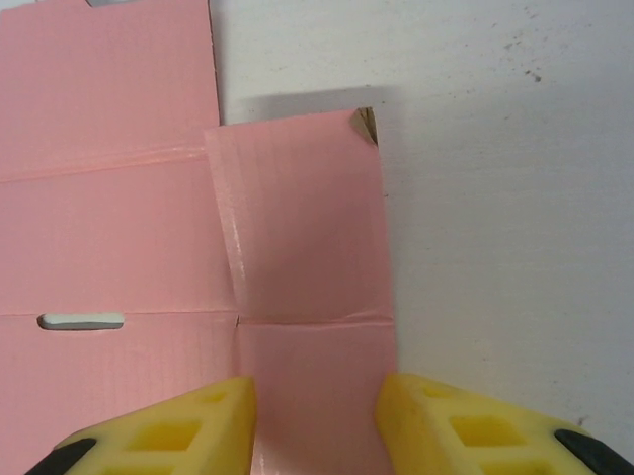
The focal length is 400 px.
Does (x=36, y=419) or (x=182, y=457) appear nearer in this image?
(x=182, y=457)

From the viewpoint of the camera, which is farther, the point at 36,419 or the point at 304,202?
the point at 36,419

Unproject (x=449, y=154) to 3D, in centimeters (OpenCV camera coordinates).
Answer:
(2.9, -1.8, 8.5)

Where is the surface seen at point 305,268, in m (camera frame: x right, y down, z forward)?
(-0.003, 0.007, 0.090)

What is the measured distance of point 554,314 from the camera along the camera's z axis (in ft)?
0.27

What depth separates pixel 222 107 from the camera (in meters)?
0.10

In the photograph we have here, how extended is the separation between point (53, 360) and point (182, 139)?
7.1 centimetres

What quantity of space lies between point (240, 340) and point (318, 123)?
0.05 m

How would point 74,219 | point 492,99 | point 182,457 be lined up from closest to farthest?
1. point 182,457
2. point 492,99
3. point 74,219

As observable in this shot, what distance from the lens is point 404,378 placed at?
8.7 centimetres

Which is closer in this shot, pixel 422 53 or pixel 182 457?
pixel 182 457

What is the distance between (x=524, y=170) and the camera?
0.08 m

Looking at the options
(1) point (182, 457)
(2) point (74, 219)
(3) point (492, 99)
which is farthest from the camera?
(2) point (74, 219)

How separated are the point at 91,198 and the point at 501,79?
0.10 m

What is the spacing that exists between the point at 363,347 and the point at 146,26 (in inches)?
3.79

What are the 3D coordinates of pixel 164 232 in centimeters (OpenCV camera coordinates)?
(-3.8, -0.1, 9.8)

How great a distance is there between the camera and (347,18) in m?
0.09

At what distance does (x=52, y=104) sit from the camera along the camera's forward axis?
0.349ft

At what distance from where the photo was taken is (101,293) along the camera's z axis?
10.3 centimetres

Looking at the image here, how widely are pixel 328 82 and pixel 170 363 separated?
0.260ft

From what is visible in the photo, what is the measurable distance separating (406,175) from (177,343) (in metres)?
0.07

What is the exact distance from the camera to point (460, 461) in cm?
5.7

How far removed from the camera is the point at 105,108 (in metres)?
0.10
